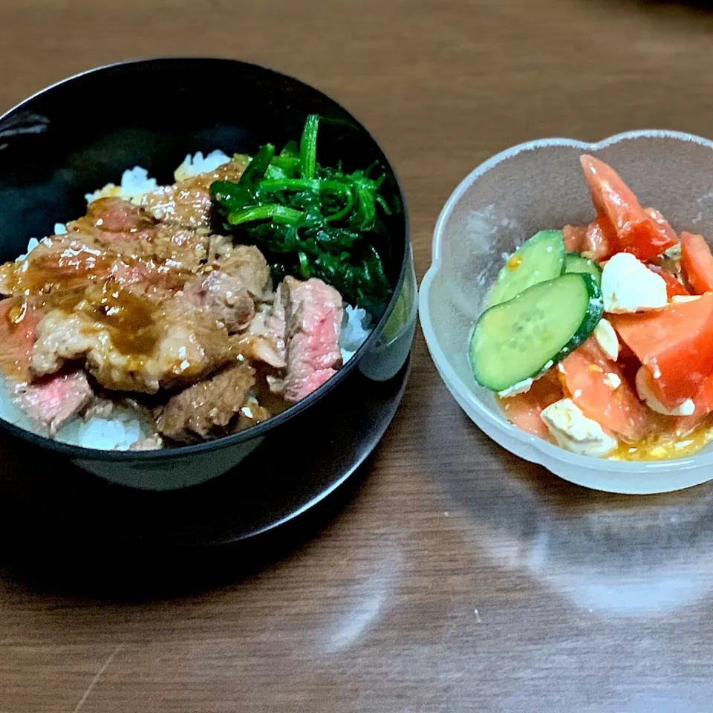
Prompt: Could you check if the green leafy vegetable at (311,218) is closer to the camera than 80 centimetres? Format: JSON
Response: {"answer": true}

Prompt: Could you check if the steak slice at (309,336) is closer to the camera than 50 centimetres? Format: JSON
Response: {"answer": true}

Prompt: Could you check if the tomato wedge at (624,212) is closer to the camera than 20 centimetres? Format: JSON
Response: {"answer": false}

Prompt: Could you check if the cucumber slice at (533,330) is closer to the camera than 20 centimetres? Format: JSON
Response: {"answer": false}

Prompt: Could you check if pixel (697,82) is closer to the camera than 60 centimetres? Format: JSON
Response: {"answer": true}

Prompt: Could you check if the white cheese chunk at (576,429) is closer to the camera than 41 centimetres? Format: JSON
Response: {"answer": true}

